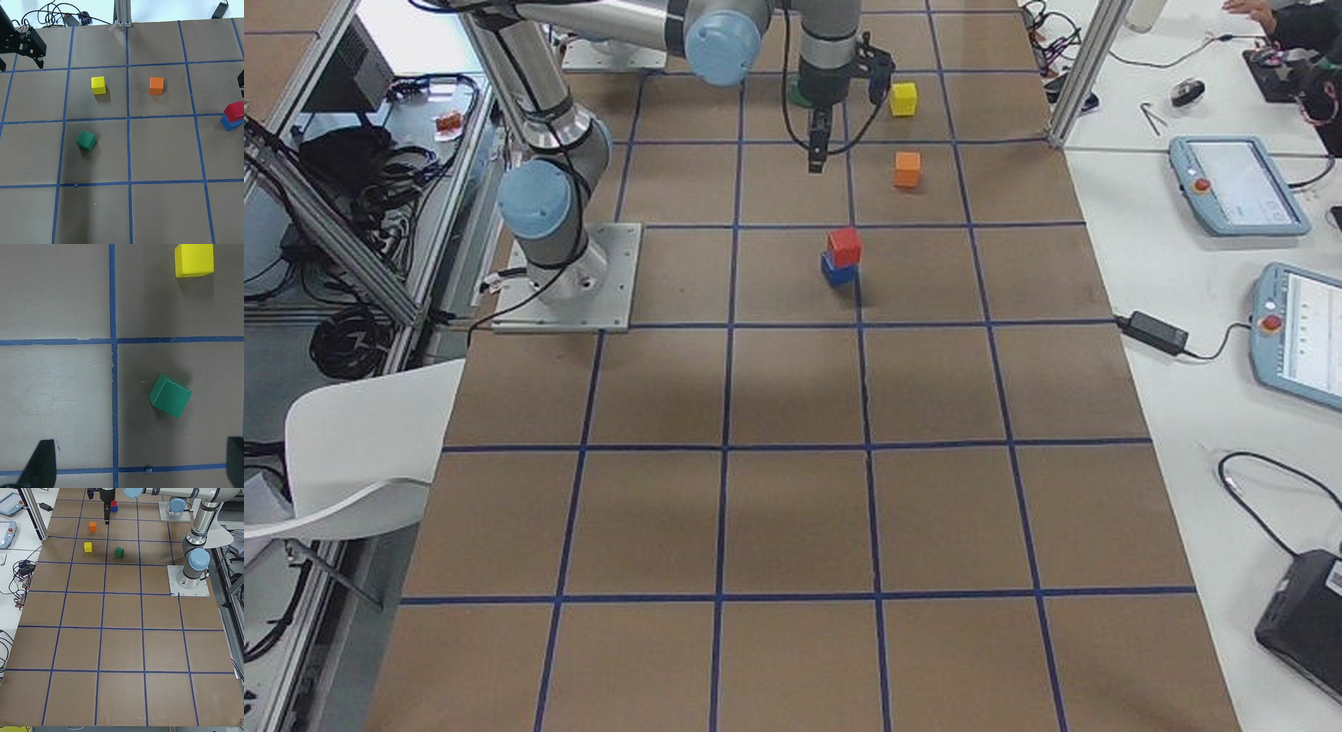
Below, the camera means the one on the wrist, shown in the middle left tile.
Query: Planning a pinch grasp: is the green cube at <170, 395> narrower than the 4 cm finger gap? Answer yes or no.
Result: no
